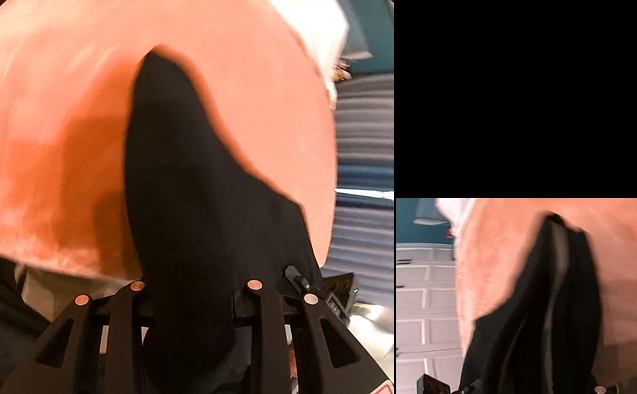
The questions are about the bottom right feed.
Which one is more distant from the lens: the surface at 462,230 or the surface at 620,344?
The surface at 462,230

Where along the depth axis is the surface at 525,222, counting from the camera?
Approximately 26.7cm

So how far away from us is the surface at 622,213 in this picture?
Approximately 10.7cm

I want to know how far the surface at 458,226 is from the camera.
Approximately 119.7cm

